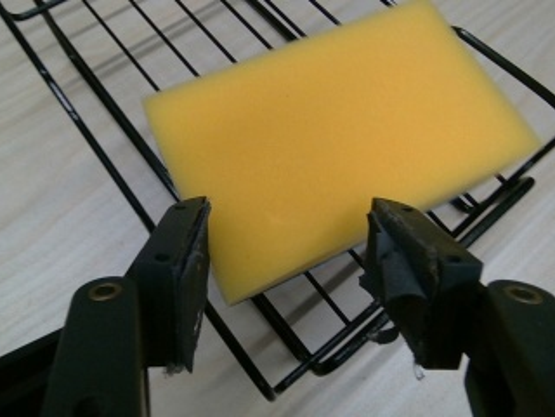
Where along the depth axis is the sponge located at 340,141, counting from the camera (m)?

0.130 m.

Where along the depth axis is the point at 170,330, counting from the camera (m)?

0.071 m.

Where along the depth axis is the point at 304,146, counting from the camera (m)?

0.129 m.

Where along the depth axis is the point at 422,200, counting from the camera (m)?

0.121 m.

Where along the depth axis is the point at 299,211, counting from the camera (m)?

0.118 m.

Where along the depth axis is the point at 536,264, counting from the camera (m)?

0.181 m.

